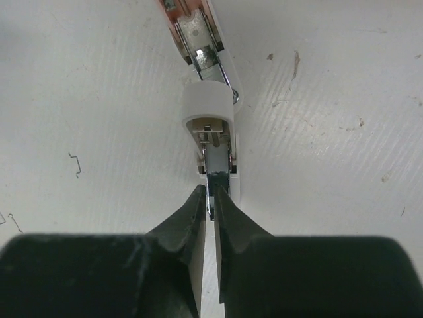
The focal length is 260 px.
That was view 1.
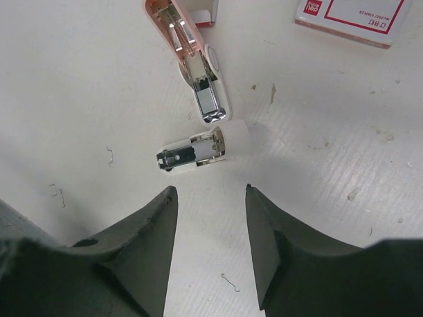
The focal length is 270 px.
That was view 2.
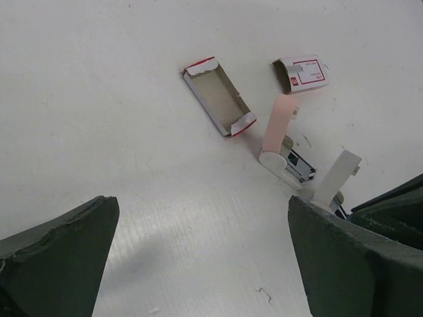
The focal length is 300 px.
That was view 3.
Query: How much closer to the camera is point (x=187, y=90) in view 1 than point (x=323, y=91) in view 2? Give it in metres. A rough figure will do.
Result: 0.10 metres.
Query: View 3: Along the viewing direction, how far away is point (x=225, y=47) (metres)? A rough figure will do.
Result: 0.31 metres.
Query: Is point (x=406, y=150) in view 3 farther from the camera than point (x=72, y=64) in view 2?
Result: Yep.
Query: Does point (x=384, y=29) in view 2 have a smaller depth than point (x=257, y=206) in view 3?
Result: Yep.
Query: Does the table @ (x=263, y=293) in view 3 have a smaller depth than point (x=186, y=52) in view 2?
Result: Nope.
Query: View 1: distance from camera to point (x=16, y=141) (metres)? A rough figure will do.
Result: 0.19 metres.
